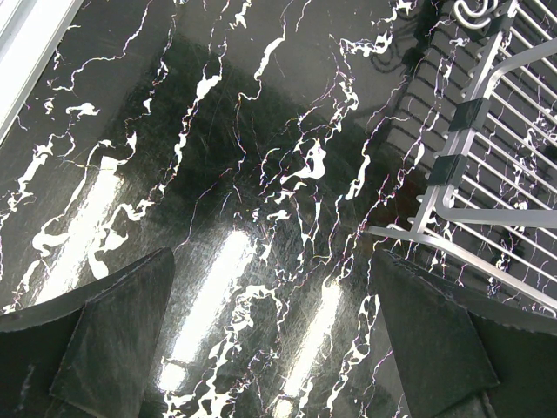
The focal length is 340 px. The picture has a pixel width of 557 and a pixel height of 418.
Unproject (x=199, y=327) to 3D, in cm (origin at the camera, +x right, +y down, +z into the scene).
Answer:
(-7.5, 10.8, 31.6)

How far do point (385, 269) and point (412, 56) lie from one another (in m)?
0.325

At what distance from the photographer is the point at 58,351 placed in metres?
0.069

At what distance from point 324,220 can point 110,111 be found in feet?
0.718

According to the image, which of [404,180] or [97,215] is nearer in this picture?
[97,215]

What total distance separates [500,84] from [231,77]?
0.336 m

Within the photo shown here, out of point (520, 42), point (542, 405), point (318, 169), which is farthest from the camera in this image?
point (520, 42)

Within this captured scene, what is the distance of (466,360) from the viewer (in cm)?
7.6

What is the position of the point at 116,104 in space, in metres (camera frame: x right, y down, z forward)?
(-0.135, -0.089, 0.279)

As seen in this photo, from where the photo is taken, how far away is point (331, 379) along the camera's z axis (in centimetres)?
36.7

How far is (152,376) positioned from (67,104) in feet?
0.799

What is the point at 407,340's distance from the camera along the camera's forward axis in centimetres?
10.9

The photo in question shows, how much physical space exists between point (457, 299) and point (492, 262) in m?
0.416

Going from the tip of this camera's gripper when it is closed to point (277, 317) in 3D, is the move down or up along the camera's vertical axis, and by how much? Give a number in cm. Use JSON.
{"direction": "down", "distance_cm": 8.6}

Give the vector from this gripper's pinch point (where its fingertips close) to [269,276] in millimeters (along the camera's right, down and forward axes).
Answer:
(-8, 44, 185)

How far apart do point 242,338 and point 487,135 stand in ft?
1.225

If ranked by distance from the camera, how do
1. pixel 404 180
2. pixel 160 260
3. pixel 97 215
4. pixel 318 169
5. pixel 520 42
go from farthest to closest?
pixel 520 42 > pixel 404 180 > pixel 318 169 > pixel 97 215 > pixel 160 260

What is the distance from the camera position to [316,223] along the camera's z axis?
13.65 inches

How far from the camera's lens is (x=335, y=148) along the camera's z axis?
347mm

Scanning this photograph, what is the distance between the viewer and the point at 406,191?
0.380m

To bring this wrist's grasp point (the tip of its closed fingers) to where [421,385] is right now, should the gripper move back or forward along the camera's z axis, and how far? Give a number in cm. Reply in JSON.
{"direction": "back", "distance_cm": 5.0}

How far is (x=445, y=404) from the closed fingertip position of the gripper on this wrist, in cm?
8.3

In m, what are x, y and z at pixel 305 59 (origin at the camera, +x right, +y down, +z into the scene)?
(0.025, -0.149, 0.330)

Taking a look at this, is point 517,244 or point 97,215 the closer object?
point 97,215

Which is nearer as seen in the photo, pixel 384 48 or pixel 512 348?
pixel 512 348

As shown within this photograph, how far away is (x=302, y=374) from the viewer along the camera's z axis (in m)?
0.354

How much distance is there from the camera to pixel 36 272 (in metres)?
0.269
